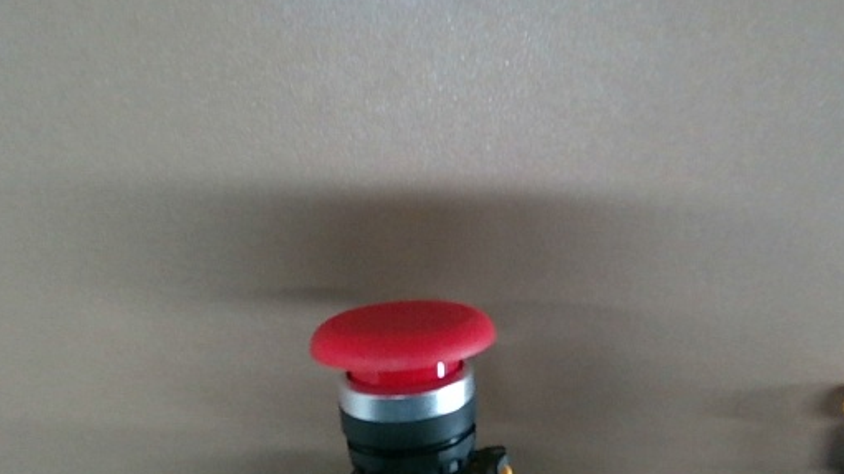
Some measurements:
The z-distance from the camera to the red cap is 0.127 m.
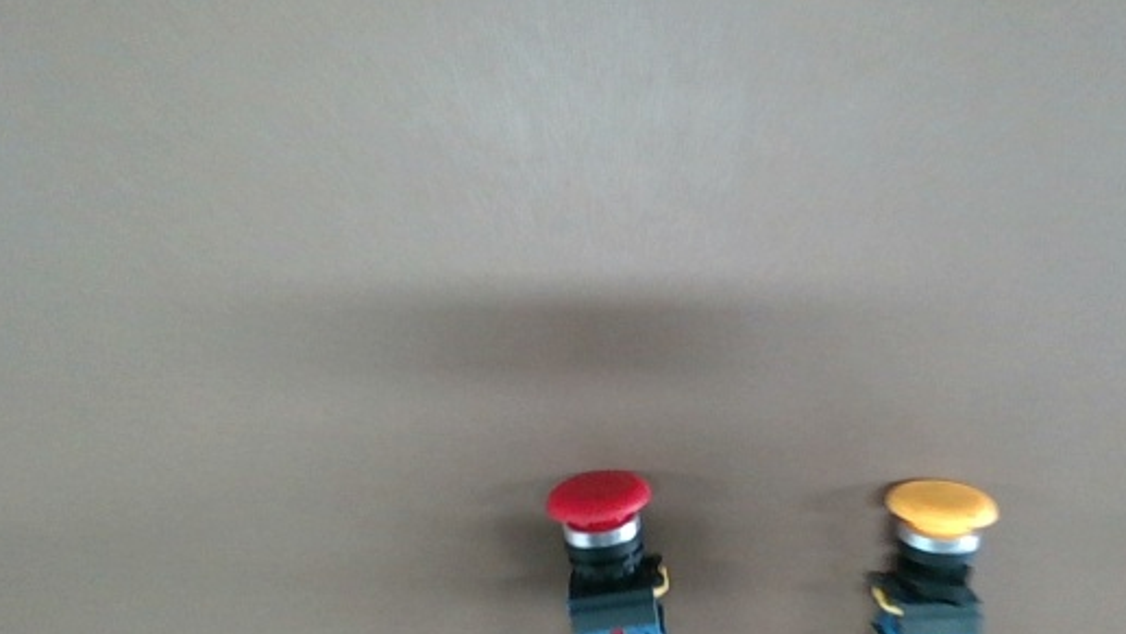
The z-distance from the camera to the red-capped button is 0.309 m.
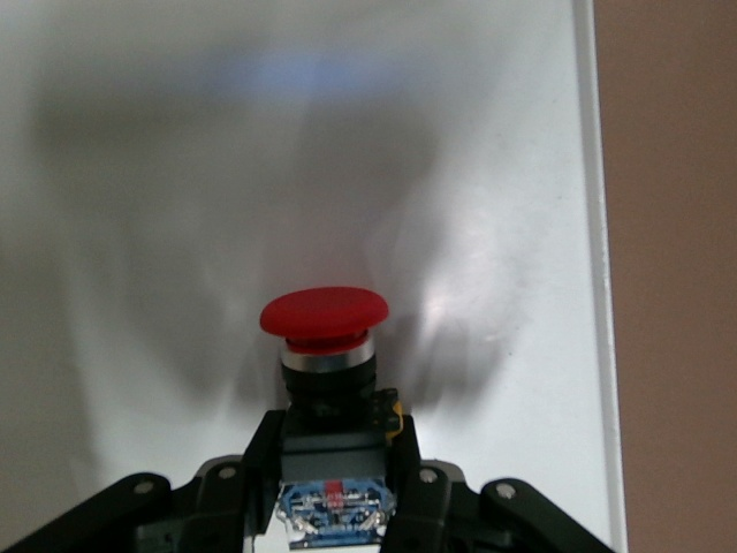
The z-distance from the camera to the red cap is 0.133 m.
